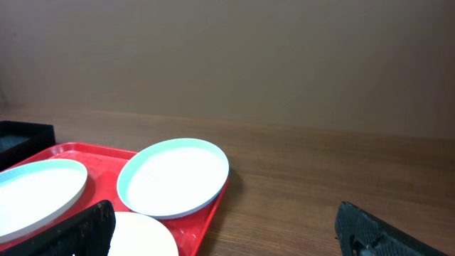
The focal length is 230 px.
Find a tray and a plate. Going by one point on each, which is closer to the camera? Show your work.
Tray: pixel (103, 159), depth ≈ 47.5 cm
Plate: pixel (173, 177), depth ≈ 40.8 cm
Depths: 40.8 < 47.5
Closer to the camera: plate
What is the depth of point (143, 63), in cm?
64.4
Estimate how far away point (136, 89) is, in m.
0.686
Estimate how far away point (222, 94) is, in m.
0.623
